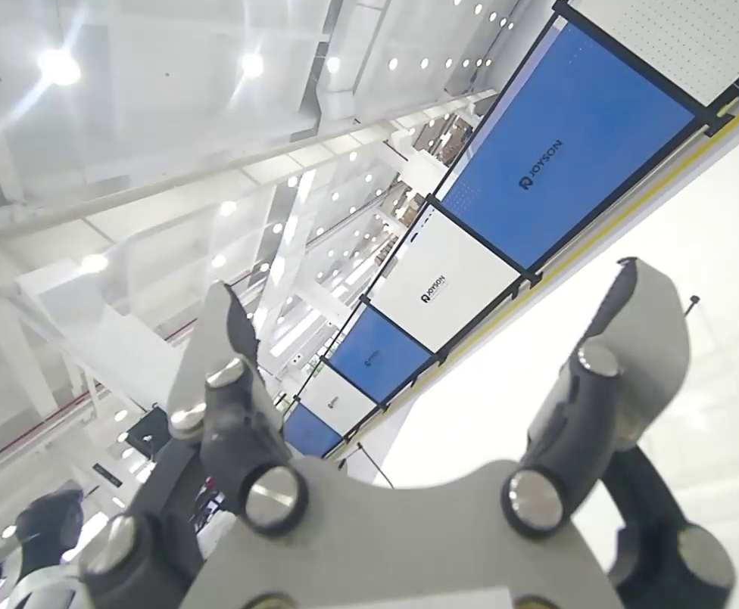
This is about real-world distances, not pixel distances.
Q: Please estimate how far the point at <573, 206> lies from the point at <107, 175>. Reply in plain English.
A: The direct distance between the point at <573, 206> and the point at <107, 175> works out to 5.17 m.
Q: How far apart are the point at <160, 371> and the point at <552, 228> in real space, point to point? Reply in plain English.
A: Measured point to point, the point at <160, 371> and the point at <552, 228> are 4.65 m apart.
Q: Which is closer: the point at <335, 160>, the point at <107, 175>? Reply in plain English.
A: Of the two, the point at <335, 160> and the point at <107, 175>, the one nearest the camera is the point at <107, 175>.
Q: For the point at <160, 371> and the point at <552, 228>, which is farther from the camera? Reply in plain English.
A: Between the point at <160, 371> and the point at <552, 228>, the object deeper in the scene is the point at <160, 371>.
